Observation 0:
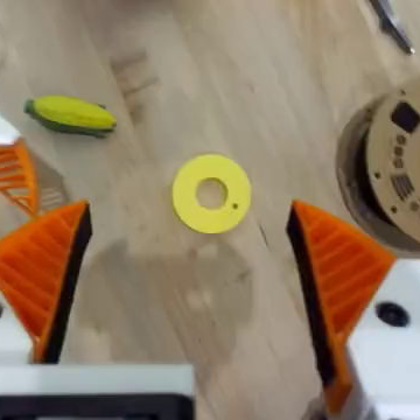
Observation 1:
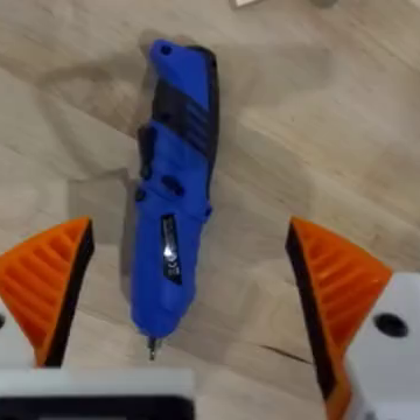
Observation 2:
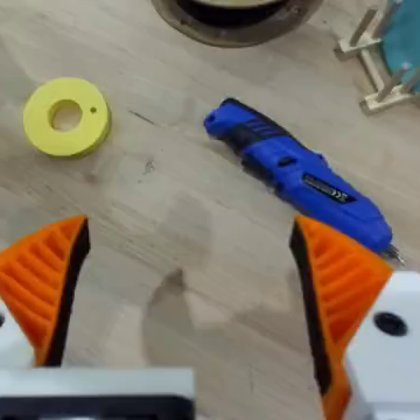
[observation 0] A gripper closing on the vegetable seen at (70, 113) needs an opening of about 3.5 centimeters.
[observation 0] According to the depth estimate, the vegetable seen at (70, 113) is 44.4 centimeters from the camera.
